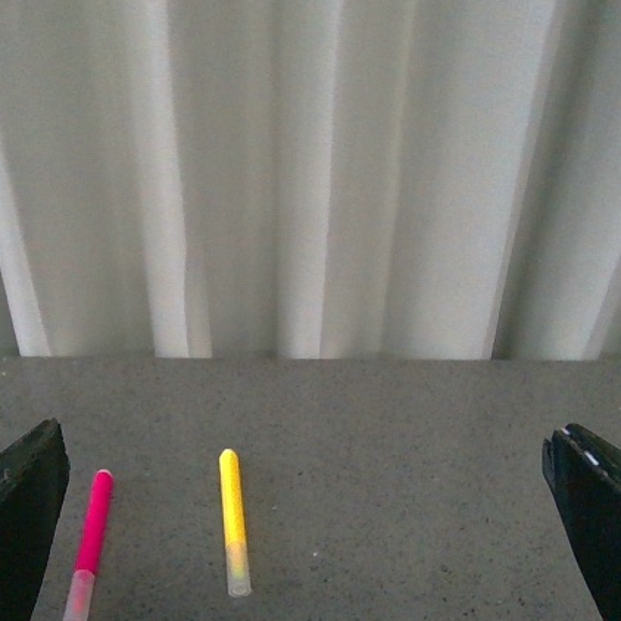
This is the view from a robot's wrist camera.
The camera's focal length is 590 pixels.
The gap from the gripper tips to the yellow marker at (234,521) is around 14.1 inches.
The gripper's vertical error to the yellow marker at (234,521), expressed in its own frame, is 11.1 inches down.
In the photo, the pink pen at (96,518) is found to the left of the gripper.
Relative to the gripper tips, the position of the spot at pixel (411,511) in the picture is lower.
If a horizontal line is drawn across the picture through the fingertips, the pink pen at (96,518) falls below it.
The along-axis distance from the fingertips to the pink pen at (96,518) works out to 8.8 inches.
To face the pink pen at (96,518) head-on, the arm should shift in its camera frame down.
